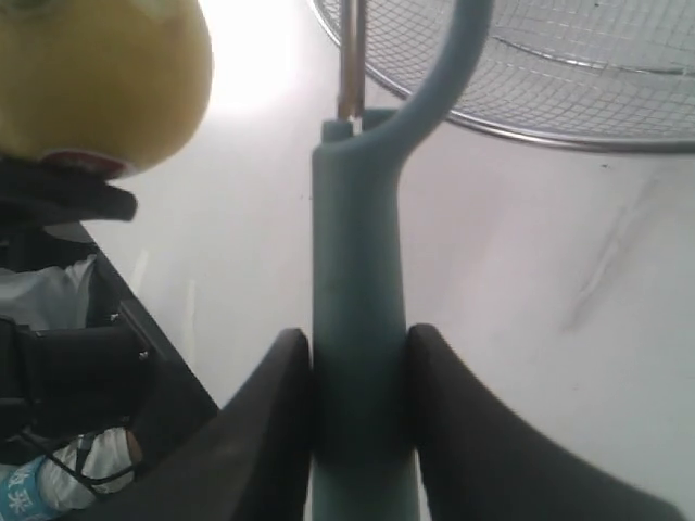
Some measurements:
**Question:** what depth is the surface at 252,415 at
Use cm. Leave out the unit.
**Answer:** 8.1

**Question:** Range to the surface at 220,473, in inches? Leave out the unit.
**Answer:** 2.6

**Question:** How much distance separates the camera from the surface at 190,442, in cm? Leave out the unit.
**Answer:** 7.5

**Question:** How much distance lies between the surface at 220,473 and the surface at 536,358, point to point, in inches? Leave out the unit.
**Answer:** 8.8

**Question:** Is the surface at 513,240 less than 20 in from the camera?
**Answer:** yes

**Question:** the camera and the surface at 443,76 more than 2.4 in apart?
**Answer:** yes

